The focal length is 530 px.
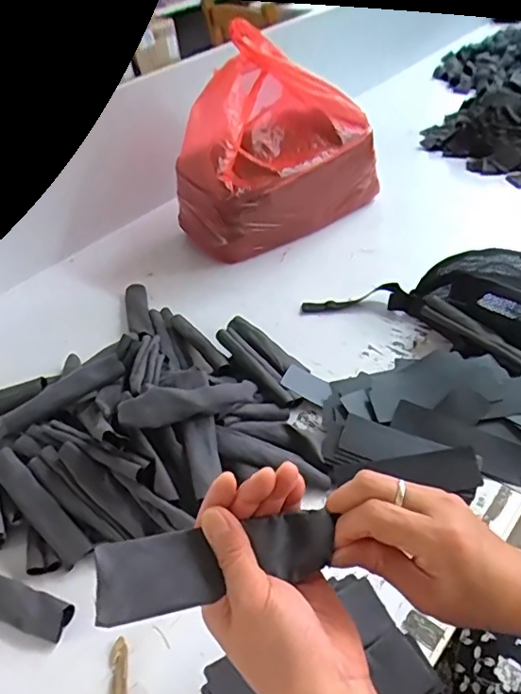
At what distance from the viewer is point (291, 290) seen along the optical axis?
896 millimetres

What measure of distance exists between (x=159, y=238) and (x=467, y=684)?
0.821m

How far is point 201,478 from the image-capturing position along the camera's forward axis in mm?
554

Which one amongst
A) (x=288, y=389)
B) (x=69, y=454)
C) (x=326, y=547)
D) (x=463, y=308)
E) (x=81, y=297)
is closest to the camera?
(x=326, y=547)

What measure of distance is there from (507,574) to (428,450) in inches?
11.51

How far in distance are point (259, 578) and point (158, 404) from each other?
0.287 metres

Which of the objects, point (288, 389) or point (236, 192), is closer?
point (288, 389)

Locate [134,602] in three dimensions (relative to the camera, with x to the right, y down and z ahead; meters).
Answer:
(-0.070, 0.141, 0.293)

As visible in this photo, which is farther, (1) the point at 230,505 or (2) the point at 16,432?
(2) the point at 16,432

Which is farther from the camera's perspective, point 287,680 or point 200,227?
point 200,227

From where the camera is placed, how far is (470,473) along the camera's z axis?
56.9 cm

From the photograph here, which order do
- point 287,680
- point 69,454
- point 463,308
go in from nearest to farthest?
point 287,680, point 69,454, point 463,308

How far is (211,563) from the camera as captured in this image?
31.3 centimetres

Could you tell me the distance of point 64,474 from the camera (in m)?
0.577

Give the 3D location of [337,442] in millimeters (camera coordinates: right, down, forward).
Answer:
(87, 108, 596)

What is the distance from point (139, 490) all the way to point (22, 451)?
16.2 cm

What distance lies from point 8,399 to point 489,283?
0.646m

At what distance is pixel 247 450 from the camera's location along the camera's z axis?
1.914 ft

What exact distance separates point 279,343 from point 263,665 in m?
0.515

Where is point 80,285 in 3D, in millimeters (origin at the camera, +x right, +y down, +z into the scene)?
(-318, -109, 937)

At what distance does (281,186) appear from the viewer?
0.847 m

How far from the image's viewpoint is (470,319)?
27.44 inches

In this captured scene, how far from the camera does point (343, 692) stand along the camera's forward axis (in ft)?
0.890
